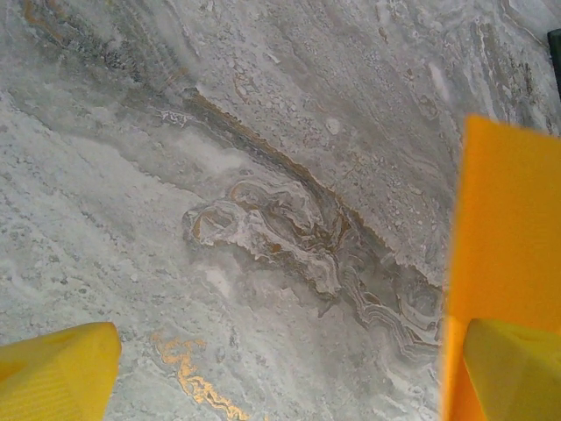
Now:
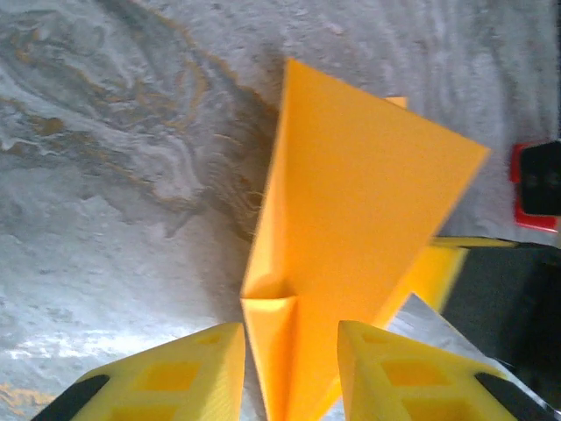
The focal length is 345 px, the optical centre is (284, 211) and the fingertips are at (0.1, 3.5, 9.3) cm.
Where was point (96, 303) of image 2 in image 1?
[278, 355]
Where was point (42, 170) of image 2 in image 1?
[268, 271]
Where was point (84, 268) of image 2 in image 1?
[276, 331]
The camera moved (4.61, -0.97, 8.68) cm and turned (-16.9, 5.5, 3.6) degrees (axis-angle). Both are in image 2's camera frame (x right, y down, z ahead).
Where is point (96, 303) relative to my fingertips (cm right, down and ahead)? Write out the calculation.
Match in image 1: (278, 355)
Lens distortion: small
With the camera's turn undone = (278, 355) rotated by (16.9, -5.5, -3.6) degrees = (252, 247)
Shift in x = 252 - 96 = 156 px
Pixels from centre = 252 - 284 = -32 px
Depth = (focal length * move right - pixels from centre * move ahead) / shift = (345 * 4.61 - (-32) * 8.68) / 156 = (1590.45 - (-277.76)) / 156 = 1868.21 / 156 = 12.0 cm
Right of the camera = (x - centre x) * depth / focal length = (96 - 284) * 12.0 / 345 = -6.5 cm
Down from the camera = (y - centre y) * depth / focal length = (303 - 211) * 12.0 / 345 = 3.2 cm
From the fingertips = (right, down, depth) - fingertips = (-6.5, 3.2, 12.0) - (0.1, 3.5, 9.3) = (-6.6, -0.3, 2.7) cm
Would the fingertips close on that exact spot? no
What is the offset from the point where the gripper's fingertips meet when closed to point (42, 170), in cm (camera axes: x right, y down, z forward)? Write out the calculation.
Match in image 1: (268, 271)
Lens distortion: small
With the camera's turn undone = (268, 271) rotated by (16.9, -5.5, -3.6) degrees = (235, 170)
Shift in x = 235 - 42 = 193 px
Pixels from centre = 235 - 284 = -49 px
Depth = (focal length * move right - pixels from centre * move ahead) / shift = (345 * 4.61 - (-49) * 8.68) / 193 = (1590.45 - (-425.32)) / 193 = 2015.77 / 193 = 10.4 cm
Right of the camera = (x - centre x) * depth / focal length = (42 - 284) * 10.4 / 345 = -7.3 cm
Down from the camera = (y - centre y) * depth / focal length = (170 - 211) * 10.4 / 345 = -1.2 cm
From the fingertips = (right, down, depth) - fingertips = (-7.3, -1.2, 10.4) - (0.1, 3.5, 9.3) = (-7.4, -4.7, 1.1) cm
Would the fingertips close on that exact spot? no
